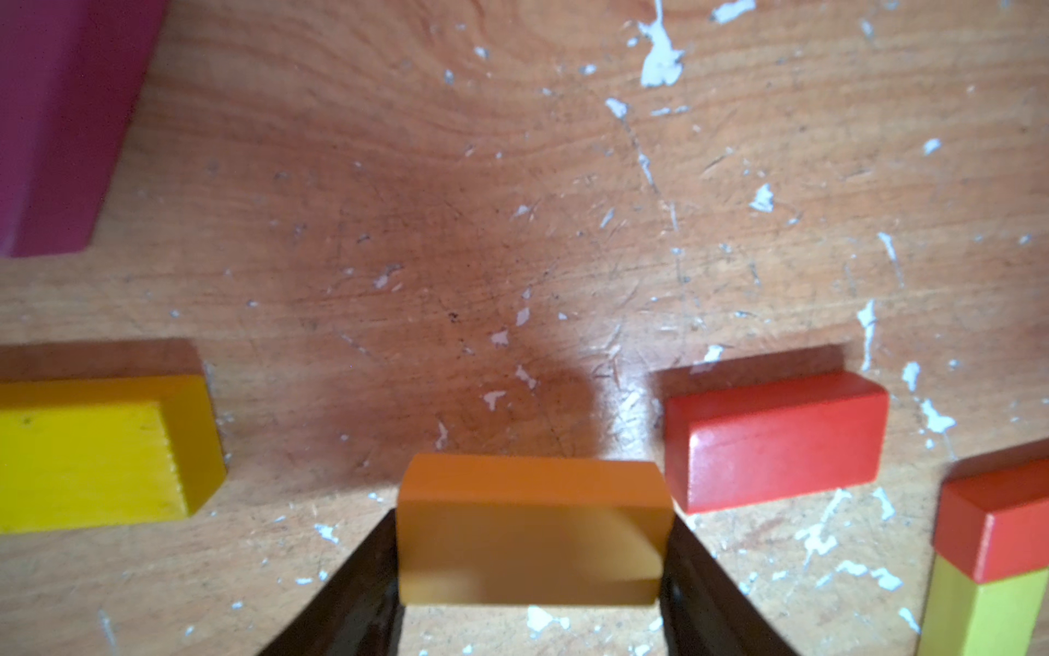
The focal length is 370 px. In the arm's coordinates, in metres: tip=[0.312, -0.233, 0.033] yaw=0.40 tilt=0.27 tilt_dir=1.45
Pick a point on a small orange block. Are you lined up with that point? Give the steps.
Small orange block: pixel (530, 527)
Where the gripper would land: (530, 525)
Gap right in the image ≈ -0.003 m
Gap up in the image ≈ 0.012 m
Image right, in the arm's axes = (cos(yaw), sin(yaw)) = (cos(0.40), sin(0.40)) = (0.921, 0.389)
Image up, in the arm's axes = (-sin(yaw), cos(yaw)) = (-0.389, 0.921)
Move = gap right * image right + gap up * image up = -0.003 * (0.921, 0.389) + 0.012 * (-0.389, 0.921) = (-0.007, 0.010) m
New position = tip + move = (0.312, -0.233) + (-0.007, 0.010) = (0.305, -0.223) m
Length of the move = sqrt((-0.007)^2 + 0.010^2) = 0.012 m
Lined up (within 0.02 m)? 0.012 < 0.02, so yes
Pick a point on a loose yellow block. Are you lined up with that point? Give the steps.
Loose yellow block: pixel (97, 453)
Where the gripper would land: (530, 525)
Gap right in the image ≈ -0.097 m
Gap up in the image ≈ 0.026 m
Image right, in the arm's axes = (cos(yaw), sin(yaw)) = (cos(0.40), sin(0.40)) = (0.921, 0.389)
Image up, in the arm's axes = (-sin(yaw), cos(yaw)) = (-0.389, 0.921)
Move = gap right * image right + gap up * image up = -0.097 * (0.921, 0.389) + 0.026 * (-0.389, 0.921) = (-0.099, -0.014) m
New position = tip + move = (0.312, -0.233) + (-0.099, -0.014) = (0.213, -0.247) m
Length of the move = sqrt((-0.099)^2 + (-0.014)^2) = 0.100 m
Lined up (within 0.02 m)? 0.100 >= 0.02, so no
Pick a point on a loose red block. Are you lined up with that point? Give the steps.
Loose red block: pixel (775, 439)
Where the gripper would land: (530, 525)
Gap right in the image ≈ 0.068 m
Gap up in the image ≈ 0.017 m
Image right, in the arm's axes = (cos(yaw), sin(yaw)) = (cos(0.40), sin(0.40)) = (0.921, 0.389)
Image up, in the arm's axes = (-sin(yaw), cos(yaw)) = (-0.389, 0.921)
Move = gap right * image right + gap up * image up = 0.068 * (0.921, 0.389) + 0.017 * (-0.389, 0.921) = (0.056, 0.042) m
New position = tip + move = (0.312, -0.233) + (0.056, 0.042) = (0.368, -0.191) m
Length of the move = sqrt(0.056^2 + 0.042^2) = 0.070 m
Lined up (within 0.02 m)? 0.070 >= 0.02, so no
